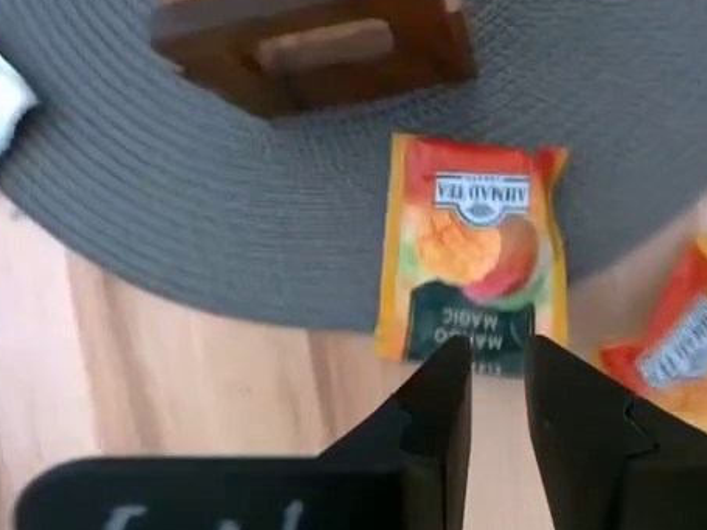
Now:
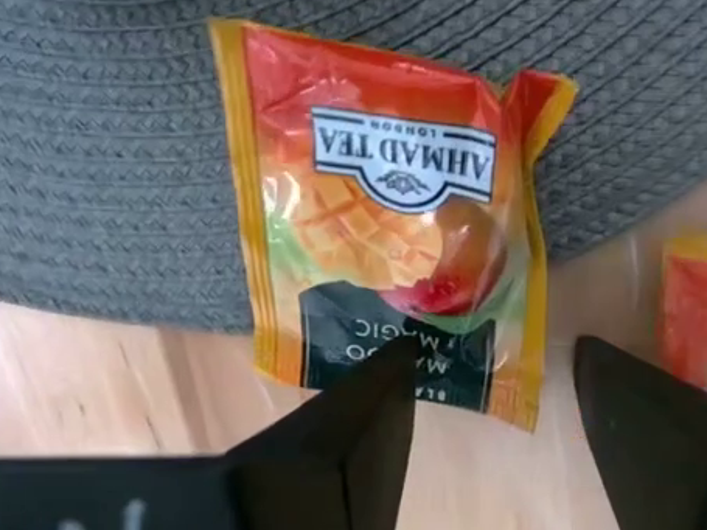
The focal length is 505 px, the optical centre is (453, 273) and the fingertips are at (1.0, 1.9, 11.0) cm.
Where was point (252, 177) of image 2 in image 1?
[397, 217]
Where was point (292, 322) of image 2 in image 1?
[403, 314]
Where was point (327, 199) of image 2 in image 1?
[437, 224]
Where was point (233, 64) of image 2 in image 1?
[399, 155]
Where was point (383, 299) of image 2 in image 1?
[462, 291]
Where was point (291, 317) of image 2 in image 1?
[402, 310]
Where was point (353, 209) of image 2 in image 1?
[450, 229]
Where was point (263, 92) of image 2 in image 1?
[412, 168]
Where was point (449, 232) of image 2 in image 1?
[504, 238]
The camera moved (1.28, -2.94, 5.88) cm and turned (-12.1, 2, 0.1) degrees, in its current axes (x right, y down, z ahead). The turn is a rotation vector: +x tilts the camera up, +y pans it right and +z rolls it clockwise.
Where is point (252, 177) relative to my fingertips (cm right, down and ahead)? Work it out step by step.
In image 1: (397, 217)
Lens distortion: small
Without the rotation = (397, 217) rotated by (12.1, -2, -0.1) degrees = (376, 104)
Parallax in x = 376 - 252 = 124 px
Pixels from centre = 376 - 453 = -77 px
Depth = (focal length · move right - pixels from centre · move ahead) / parallax = (505 · 1.28 - (-77) · 5.88) / 124 = (646.4 - (-452.76)) / 124 = 1099.16 / 124 = 8.9 cm
Right of the camera = (x - centre x) · depth / focal length = (252 - 453) · 8.9 / 505 = -3.5 cm
Down from the camera = (y - centre y) · depth / focal length = (177 - 273) · 8.9 / 505 = -1.7 cm
From the fingertips = (right, down, depth) - fingertips = (-3.5, -1.7, 8.9) - (1.0, 1.9, 11.0) = (-4.5, -3.6, -2.1) cm
Between the fingers? no
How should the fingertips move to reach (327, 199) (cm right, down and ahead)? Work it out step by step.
In image 1: (437, 224)
Lens distortion: small
Without the rotation = (437, 224) rotated by (12.1, -2, -0.1) degrees = (418, 112)
Parallax in x = 418 - 327 = 91 px
Pixels from centre = 418 - 453 = -35 px
Depth = (focal length · move right - pixels from centre · move ahead) / parallax = (505 · 1.28 - (-35) · 5.88) / 91 = (646.4 - (-205.8)) / 91 = 852.2 / 91 = 9.4 cm
Right of the camera = (x - centre x) · depth / focal length = (327 - 453) · 9.4 / 505 = -2.3 cm
Down from the camera = (y - centre y) · depth / focal length = (199 - 273) · 9.4 / 505 = -1.4 cm
From the fingertips = (right, down, depth) - fingertips = (-2.3, -1.4, 9.4) - (1.0, 1.9, 11.0) = (-3.3, -3.3, -1.6) cm
Between the fingers? no
